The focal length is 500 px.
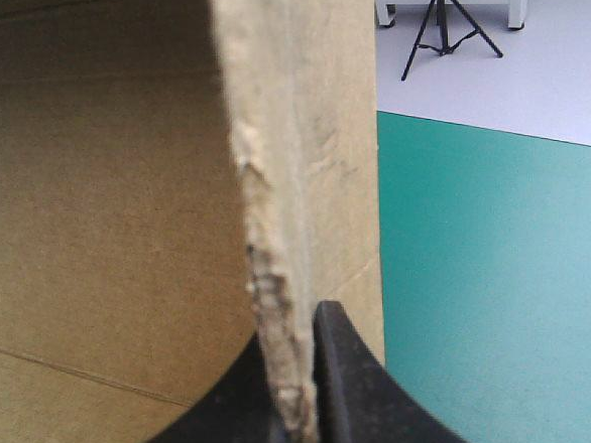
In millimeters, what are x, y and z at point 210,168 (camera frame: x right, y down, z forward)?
(-32, -20, 185)

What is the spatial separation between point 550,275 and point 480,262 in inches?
2.69

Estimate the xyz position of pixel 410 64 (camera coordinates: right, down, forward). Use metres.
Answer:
(0.520, -0.707, 2.229)

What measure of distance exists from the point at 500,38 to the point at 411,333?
2.044 meters

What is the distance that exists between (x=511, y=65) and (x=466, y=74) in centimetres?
17.7

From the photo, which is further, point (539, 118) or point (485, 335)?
point (539, 118)

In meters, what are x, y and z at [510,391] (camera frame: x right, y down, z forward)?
(0.197, 0.156, 0.464)

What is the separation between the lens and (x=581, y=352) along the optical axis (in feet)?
1.531

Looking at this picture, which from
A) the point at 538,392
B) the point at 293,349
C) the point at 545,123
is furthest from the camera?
the point at 545,123

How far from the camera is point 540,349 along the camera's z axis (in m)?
0.479

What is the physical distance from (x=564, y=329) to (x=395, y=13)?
7.678 ft

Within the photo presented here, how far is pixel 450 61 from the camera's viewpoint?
2165mm

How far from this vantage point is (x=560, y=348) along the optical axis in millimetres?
475

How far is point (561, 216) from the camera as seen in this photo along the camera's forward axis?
0.556 meters

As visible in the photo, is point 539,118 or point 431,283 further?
point 539,118

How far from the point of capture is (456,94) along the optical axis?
2.035 m

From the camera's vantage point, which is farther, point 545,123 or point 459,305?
point 545,123

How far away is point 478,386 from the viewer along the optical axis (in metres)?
0.475

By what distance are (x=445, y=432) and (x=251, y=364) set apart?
0.113ft

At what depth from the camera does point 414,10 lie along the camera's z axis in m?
2.482

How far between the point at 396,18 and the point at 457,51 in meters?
0.443

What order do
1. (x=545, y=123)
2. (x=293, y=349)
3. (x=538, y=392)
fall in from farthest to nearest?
(x=545, y=123) → (x=538, y=392) → (x=293, y=349)

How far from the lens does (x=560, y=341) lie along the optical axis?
47.9cm
